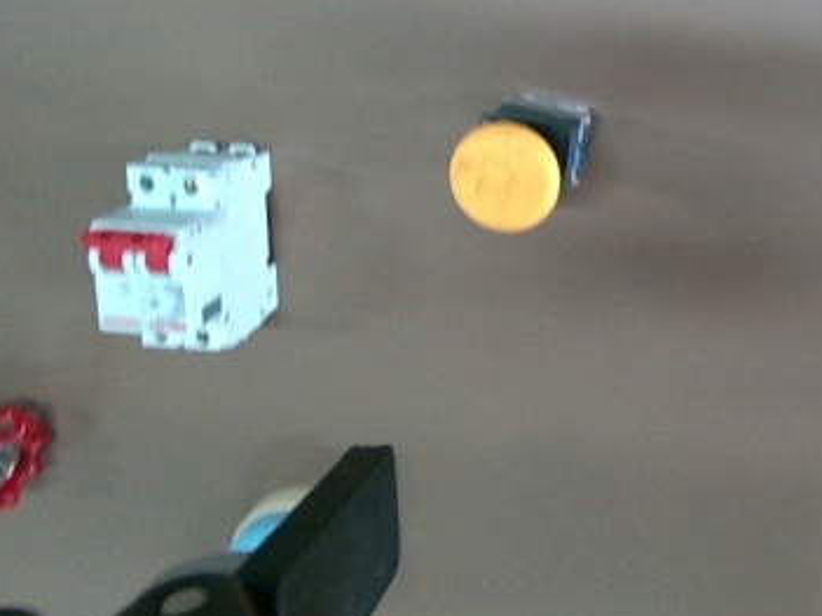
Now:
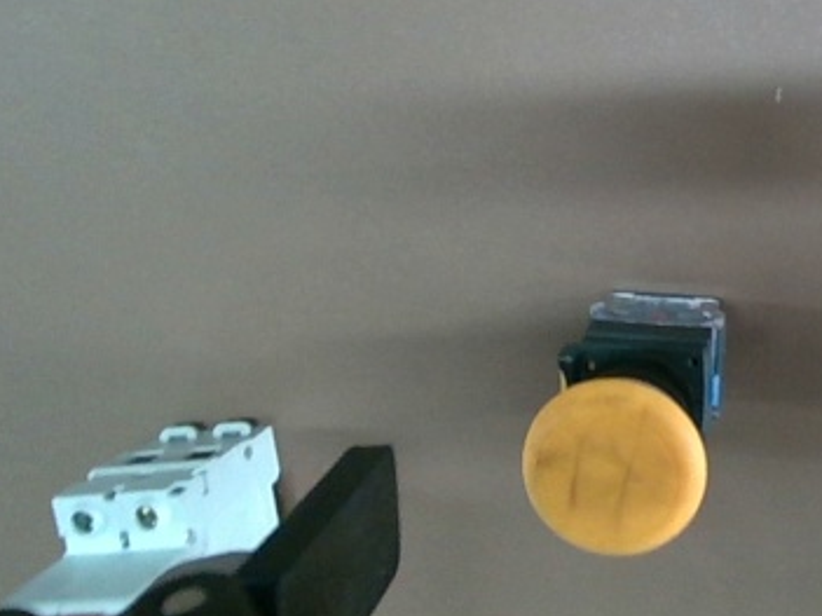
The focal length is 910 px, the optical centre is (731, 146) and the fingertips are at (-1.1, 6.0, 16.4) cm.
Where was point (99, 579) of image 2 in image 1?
[154, 218]
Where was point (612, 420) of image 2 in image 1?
[508, 146]
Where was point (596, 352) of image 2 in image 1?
[504, 116]
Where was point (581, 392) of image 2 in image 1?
[491, 127]
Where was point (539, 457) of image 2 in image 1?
[461, 163]
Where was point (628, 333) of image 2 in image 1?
[527, 113]
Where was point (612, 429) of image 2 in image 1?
[507, 152]
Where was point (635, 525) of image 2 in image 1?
[514, 211]
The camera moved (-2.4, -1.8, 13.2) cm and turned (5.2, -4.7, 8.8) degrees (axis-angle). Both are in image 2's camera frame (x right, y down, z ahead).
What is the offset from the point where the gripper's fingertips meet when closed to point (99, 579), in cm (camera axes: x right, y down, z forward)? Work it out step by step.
Same point in image 1: (154, 218)
Lens distortion: small
Corrected for the turn = (154, 218) rotated by (-5.2, 4.7, -8.8) degrees = (269, 376)
Disparity in y = 376 − 579 = -203 px
Pixels from centre = 376 − 146 = 230 px
Depth = (focal length × move down − pixels from centre × move ahead) ÷ disparity = (910 × (-1.8) − 230 × 13.2) ÷ (-203) = (-1638 − 3036) ÷ (-203) = -4674 ÷ (-203) = 23.0 cm
Right of the camera ≈ -16.2 cm
Down from the camera ≈ 11.1 cm
From the fingertips = (right, down, depth) − fingertips = (-16.2, 11.1, 23.0) − (-1.1, 6.0, 16.4) = (-15.1, 5.1, 6.6) cm
Between the fingers? no
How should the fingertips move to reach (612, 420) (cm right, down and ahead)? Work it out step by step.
Same point in image 1: (508, 146)
Lens distortion: small
Corrected for the turn = (508, 146) rotated by (-5.2, 4.7, -8.8) degrees = (593, 256)
Disparity in y = 256 − 420 = -164 px
Pixels from centre = 256 − 146 = 110 px
Depth = (focal length × move down − pixels from centre × move ahead) ÷ disparity = (910 × (-1.8) − 110 × 13.2) ÷ (-164) = (-1638 − 1452) ÷ (-164) = -3090 ÷ (-164) = 18.8 cm
Right of the camera = (x − centre x) × depth ÷ focal length = (612 − 731) × 18.8 ÷ 910 = -2.5 cm
Down from the camera = (y − centre y) × depth ÷ focal length = (420 − 146) × 18.8 ÷ 910 = 5.7 cm
From the fingertips = (right, down, depth) − fingertips = (-2.5, 5.7, 18.8) − (-1.1, 6.0, 16.4) = (-1.4, -0.3, 2.4) cm
Between the fingers? no
